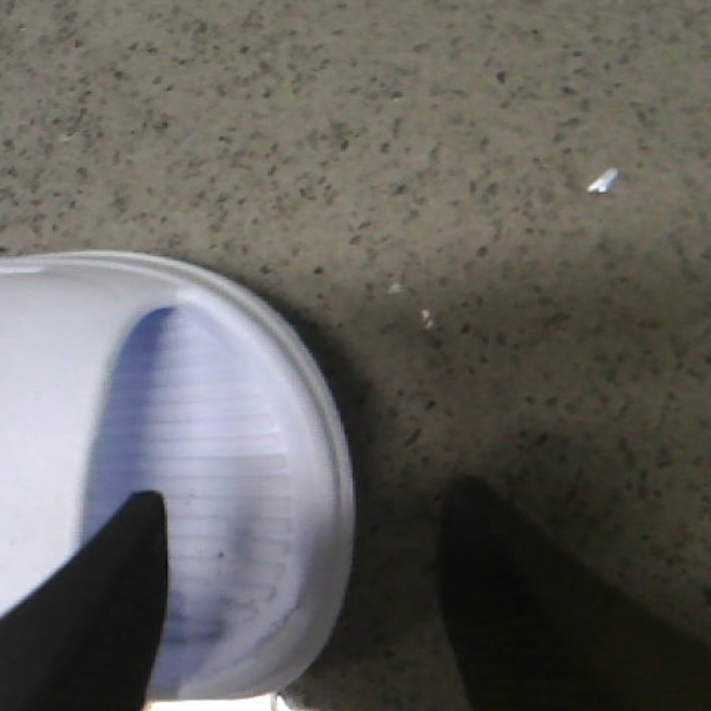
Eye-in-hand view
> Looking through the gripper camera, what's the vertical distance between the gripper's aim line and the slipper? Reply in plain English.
Move 1.0 cm up.
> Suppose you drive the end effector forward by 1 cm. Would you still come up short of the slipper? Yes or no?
yes
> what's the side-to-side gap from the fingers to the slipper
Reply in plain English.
5.9 cm to the left or so.
